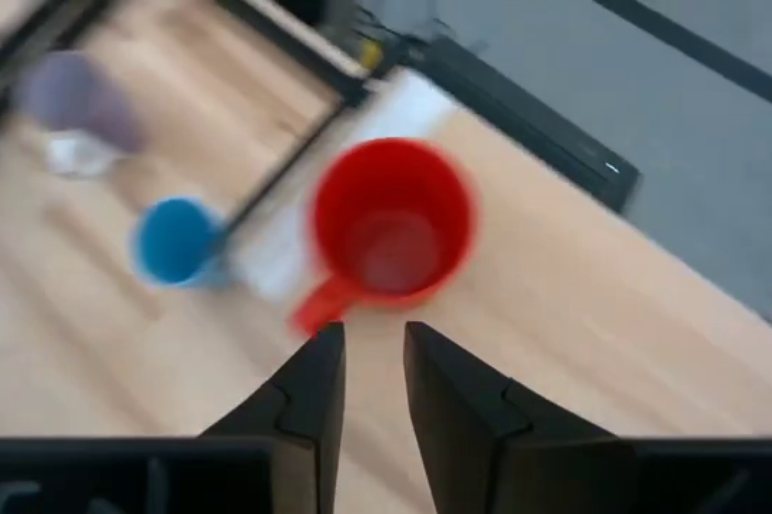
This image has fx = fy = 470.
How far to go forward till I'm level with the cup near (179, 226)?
12.6 in
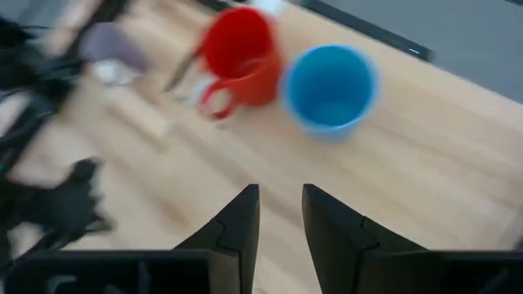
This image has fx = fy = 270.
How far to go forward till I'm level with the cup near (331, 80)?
7.8 in
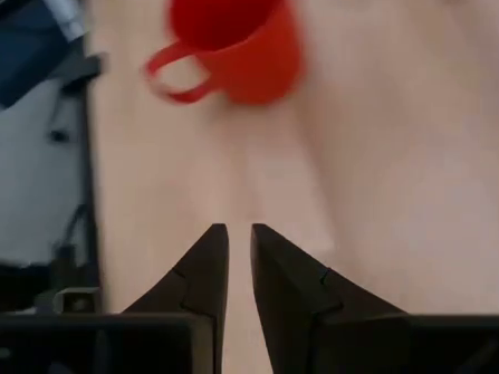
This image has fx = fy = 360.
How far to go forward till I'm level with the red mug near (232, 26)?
8.9 in
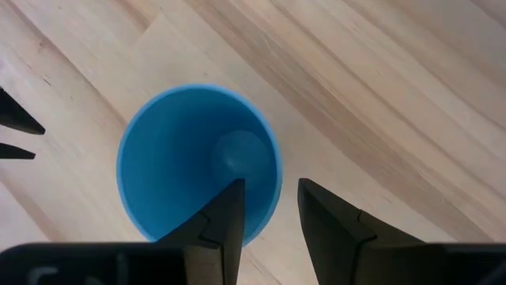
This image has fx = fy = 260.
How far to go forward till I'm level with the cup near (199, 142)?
3.3 in
